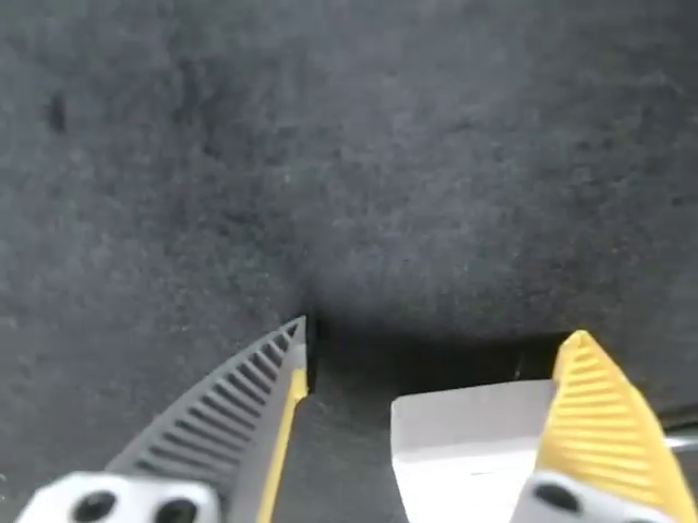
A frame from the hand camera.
depth from camera for the black worktop located at (349, 165)
Give it in inches.
Estimated at 3.6 inches.

depth from camera for point (596, 381)
Give it in inches.
Estimated at 3.8 inches.

depth from camera for point (295, 241)
Give it in inches.
Estimated at 4.1 inches.

depth from camera for point (212, 101)
Give it in inches.
Estimated at 3.5 inches.

depth from camera for point (235, 278)
Give it in inches.
Estimated at 4.4 inches.

depth from camera for point (678, 53)
Give it in inches.
Estimated at 3.0 inches.

